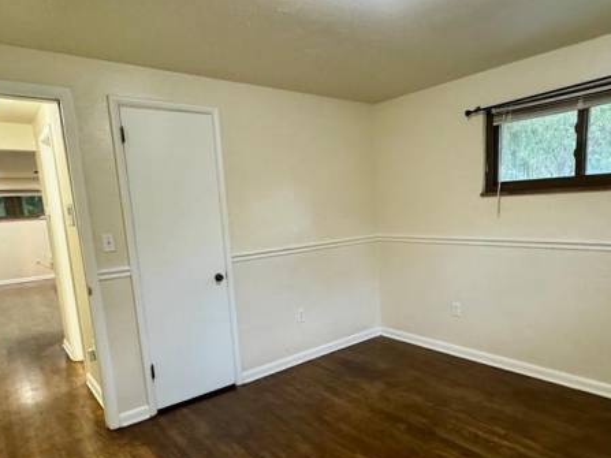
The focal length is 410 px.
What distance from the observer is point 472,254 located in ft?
10.8

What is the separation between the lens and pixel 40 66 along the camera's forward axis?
93.5 inches

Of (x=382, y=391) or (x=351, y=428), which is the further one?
(x=382, y=391)

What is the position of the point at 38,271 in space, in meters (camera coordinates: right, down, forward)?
(-6.06, 1.02, 9.46)

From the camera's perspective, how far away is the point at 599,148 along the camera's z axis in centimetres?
259

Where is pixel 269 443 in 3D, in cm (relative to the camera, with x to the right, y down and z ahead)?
(-21, 126, 229)

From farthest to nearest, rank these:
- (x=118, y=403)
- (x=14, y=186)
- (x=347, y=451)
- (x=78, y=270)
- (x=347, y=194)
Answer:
(x=14, y=186)
(x=347, y=194)
(x=78, y=270)
(x=118, y=403)
(x=347, y=451)

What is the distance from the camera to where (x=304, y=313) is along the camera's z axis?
11.6 ft

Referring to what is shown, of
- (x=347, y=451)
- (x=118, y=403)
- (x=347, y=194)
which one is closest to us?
(x=347, y=451)

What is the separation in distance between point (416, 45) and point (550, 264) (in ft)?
5.67

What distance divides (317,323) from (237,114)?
6.14 ft

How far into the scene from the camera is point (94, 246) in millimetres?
2515

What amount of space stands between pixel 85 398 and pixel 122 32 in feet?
8.30

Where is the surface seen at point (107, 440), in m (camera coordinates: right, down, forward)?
(-1.21, 1.31, 2.42)

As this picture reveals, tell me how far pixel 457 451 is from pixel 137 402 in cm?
202

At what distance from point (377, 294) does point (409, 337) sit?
536mm

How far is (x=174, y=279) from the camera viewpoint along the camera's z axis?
2824 millimetres

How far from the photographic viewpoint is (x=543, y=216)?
9.36ft

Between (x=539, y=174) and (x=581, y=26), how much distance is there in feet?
3.01

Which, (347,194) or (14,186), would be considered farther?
(14,186)

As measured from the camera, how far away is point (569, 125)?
273 centimetres

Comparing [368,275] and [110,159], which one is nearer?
[110,159]

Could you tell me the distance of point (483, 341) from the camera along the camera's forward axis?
3.22 m
